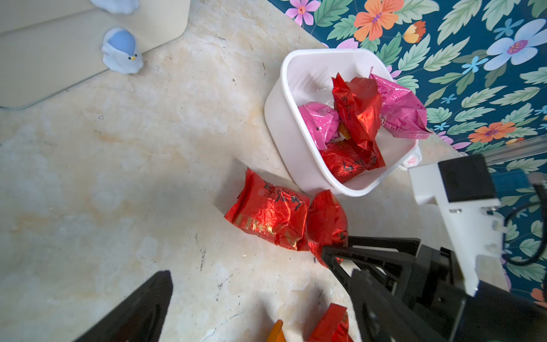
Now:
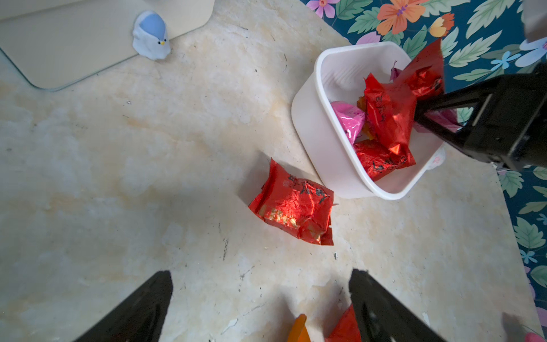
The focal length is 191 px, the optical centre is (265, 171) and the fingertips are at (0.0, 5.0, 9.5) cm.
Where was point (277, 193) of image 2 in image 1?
[252, 202]
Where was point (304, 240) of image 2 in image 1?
[282, 246]
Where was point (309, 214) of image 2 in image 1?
[286, 221]
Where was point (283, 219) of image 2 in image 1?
[259, 228]
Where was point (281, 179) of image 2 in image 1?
[257, 188]
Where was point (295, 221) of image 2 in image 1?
[271, 229]
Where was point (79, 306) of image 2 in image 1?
[49, 326]
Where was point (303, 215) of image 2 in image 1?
[280, 222]
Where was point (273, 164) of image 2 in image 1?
[250, 173]
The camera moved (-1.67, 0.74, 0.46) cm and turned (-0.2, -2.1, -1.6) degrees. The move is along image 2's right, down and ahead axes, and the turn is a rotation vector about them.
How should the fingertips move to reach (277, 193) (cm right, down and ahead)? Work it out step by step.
Match in image 1: (252, 202)
Lens distortion: small
With the camera's turn undone = (252, 202) rotated by (0.2, 2.1, 1.6) degrees = (258, 201)
Disparity in x = 258 − 277 = -19 px
Pixels from centre = 258 − 265 = -7 px
Depth = (focal length × move right − pixels from centre × move ahead) / disparity = (191 × (-1.67) − (-7) × 0.46) / (-19) = (-318.97 − (-3.22)) / (-19) = -315.75 / (-19) = 16.6 cm
Right of the camera ≈ 1.0 cm
Down from the camera ≈ 1.7 cm
From the fingertips = (right, down, depth) − fingertips = (1.0, 1.7, 16.6) − (0.0, 5.0, 9.5) = (1.0, -3.3, 7.1) cm
Would the fingertips close on that exact spot? no
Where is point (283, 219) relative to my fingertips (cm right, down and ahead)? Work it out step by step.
Match in image 1: (259, 228)
Lens distortion: small
With the camera's turn undone = (259, 228) rotated by (0.2, 2.1, 1.6) degrees = (264, 227)
Disparity in x = 264 − 283 = -19 px
Pixels from centre = 264 − 265 = -1 px
Depth = (focal length × move right − pixels from centre × move ahead) / disparity = (191 × (-1.67) − (-1) × 0.46) / (-19) = (-318.97 − (-0.46)) / (-19) = -318.51 / (-19) = 16.8 cm
Right of the camera ≈ 1.5 cm
Down from the camera ≈ 4.0 cm
From the fingertips = (right, down, depth) − fingertips = (1.5, 4.0, 16.8) − (0.0, 5.0, 9.5) = (1.5, -1.0, 7.3) cm
Would the fingertips close on that exact spot? no
